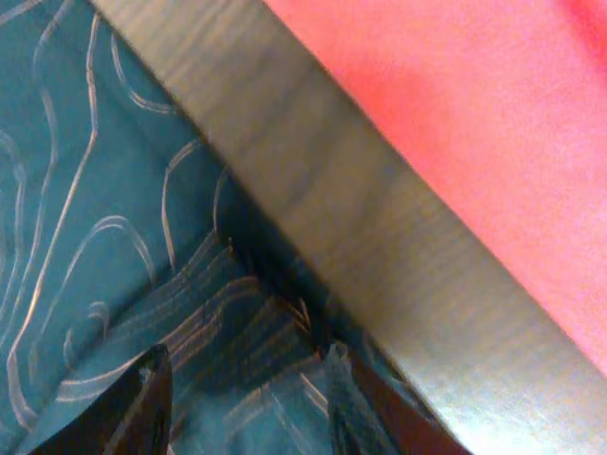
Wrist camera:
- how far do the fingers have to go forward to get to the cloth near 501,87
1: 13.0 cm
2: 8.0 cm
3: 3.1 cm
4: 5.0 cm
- 4: 5.0 cm
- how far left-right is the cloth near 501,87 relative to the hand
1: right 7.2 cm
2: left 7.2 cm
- 1: right 7.2 cm
